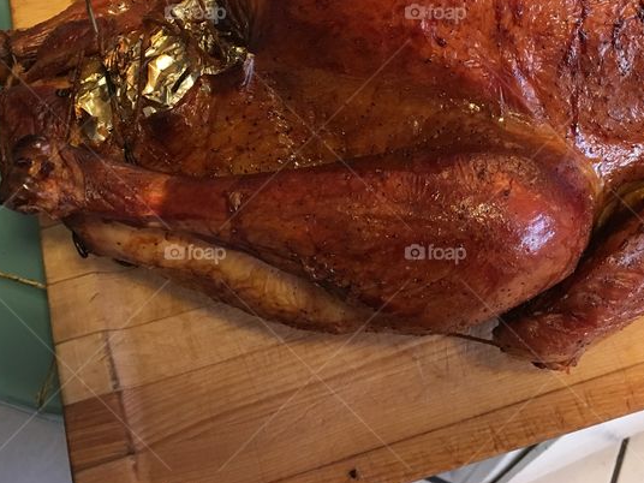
- depth to the roasted turkey seen at [429, 75] (meters): 0.550
- the gold aluminum foil seen at [153, 66] camera distance (meters): 0.594
- pixel [399, 66] observed depth (meters): 0.551
- depth reading for pixel [532, 249] (meters): 0.536
- pixel [298, 381] camera distance (meters): 0.598
- pixel [341, 123] z-depth (meters): 0.570
